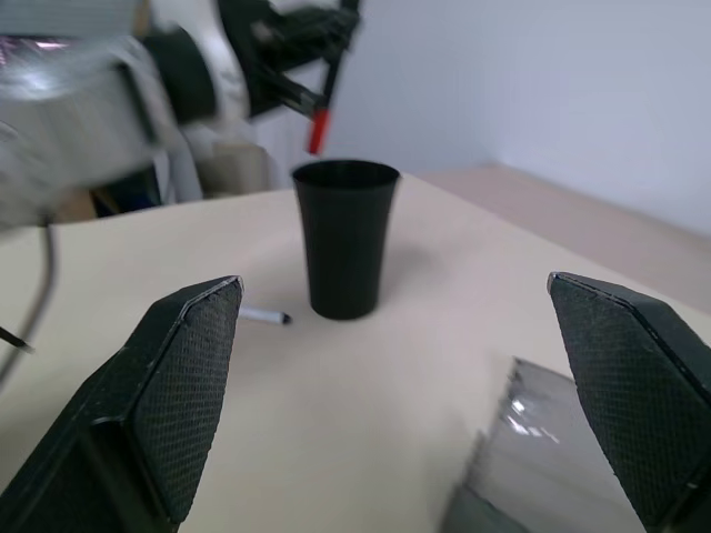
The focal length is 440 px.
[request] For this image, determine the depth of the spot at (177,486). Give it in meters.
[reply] Around 0.07 meters
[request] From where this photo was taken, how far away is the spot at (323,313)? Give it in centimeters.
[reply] Around 36 centimeters
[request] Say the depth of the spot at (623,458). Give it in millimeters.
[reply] Around 73 millimeters
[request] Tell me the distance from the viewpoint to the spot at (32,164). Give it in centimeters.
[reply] Around 18 centimeters
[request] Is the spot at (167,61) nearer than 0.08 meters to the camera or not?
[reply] No
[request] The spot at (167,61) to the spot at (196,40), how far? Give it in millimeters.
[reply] Around 17 millimeters
